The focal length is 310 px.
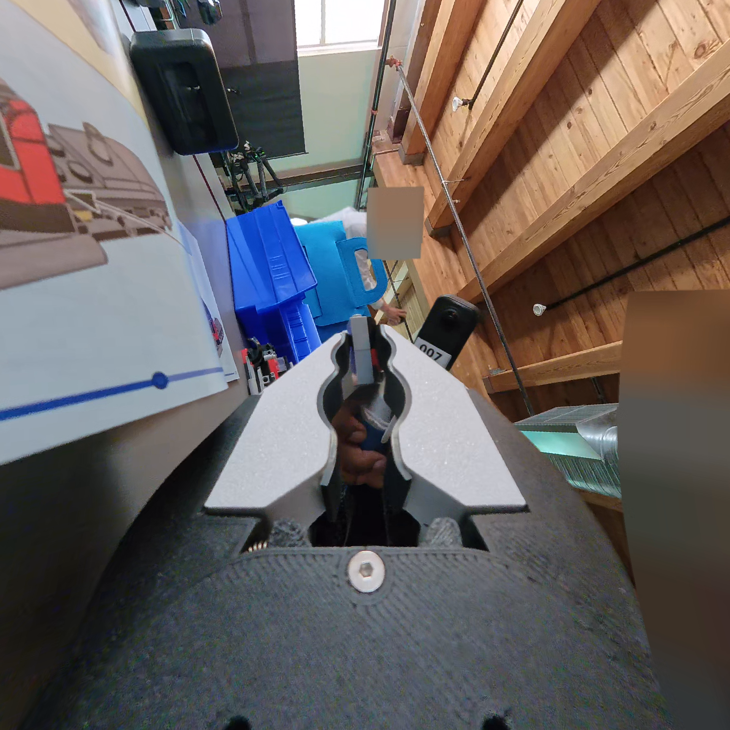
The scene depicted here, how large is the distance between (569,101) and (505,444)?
3.497 m

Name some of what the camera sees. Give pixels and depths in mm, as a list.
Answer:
- partly built Lego model [262, 361]: 326 mm
- small grey Lego sub-assembly [362, 355]: 146 mm

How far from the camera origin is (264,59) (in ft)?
10.510

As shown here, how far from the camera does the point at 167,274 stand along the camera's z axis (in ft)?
0.217

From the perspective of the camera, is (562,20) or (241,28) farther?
(241,28)

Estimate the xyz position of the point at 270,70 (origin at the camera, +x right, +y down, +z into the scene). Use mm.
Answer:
(-1025, -3185, 3308)

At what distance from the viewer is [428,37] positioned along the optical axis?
3.471 m

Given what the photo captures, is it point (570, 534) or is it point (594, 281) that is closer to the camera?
point (570, 534)

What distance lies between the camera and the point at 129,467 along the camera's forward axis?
9.5 centimetres

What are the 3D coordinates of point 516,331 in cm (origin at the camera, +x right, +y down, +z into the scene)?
(182.8, -40.1, 369.5)

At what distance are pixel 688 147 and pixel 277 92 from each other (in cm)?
387.8

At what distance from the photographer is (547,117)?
2620 mm

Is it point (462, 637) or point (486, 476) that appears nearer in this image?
point (462, 637)

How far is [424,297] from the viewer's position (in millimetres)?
4380

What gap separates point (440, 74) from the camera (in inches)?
136.28

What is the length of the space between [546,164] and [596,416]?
2.264 meters

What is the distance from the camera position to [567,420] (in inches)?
82.00

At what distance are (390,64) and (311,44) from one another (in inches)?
35.03
